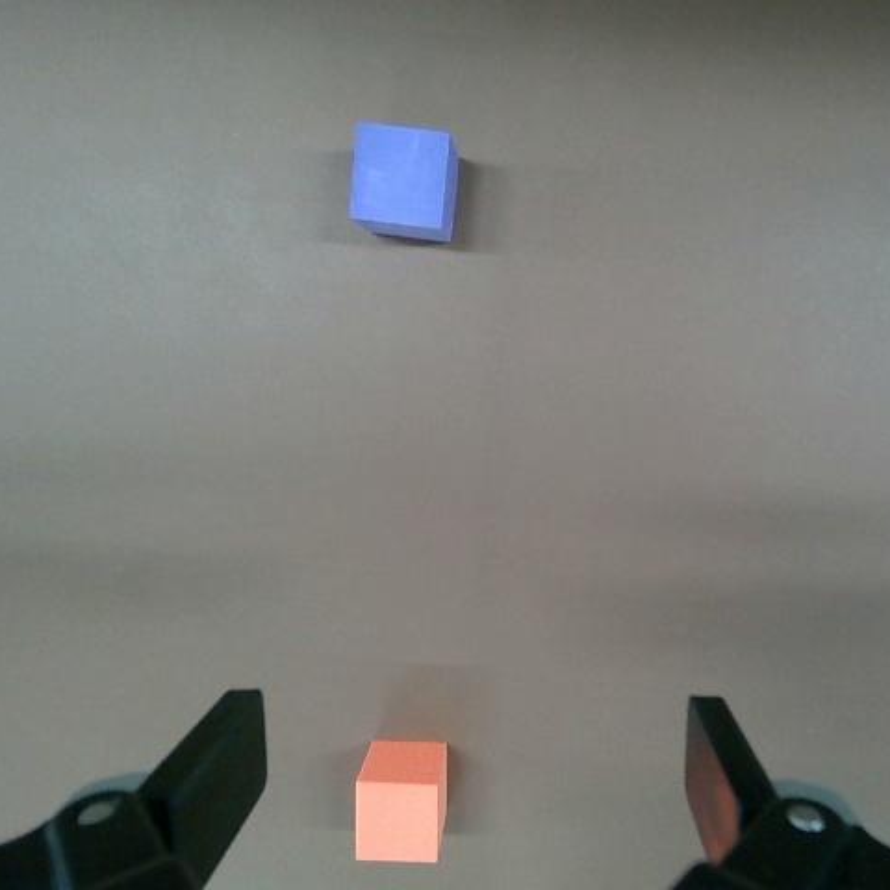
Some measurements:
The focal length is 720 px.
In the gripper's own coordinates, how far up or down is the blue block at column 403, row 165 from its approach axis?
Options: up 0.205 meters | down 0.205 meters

up 0.205 meters

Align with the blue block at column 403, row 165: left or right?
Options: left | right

left

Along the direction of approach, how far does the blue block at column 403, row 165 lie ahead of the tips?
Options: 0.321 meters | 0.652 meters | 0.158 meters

0.321 meters

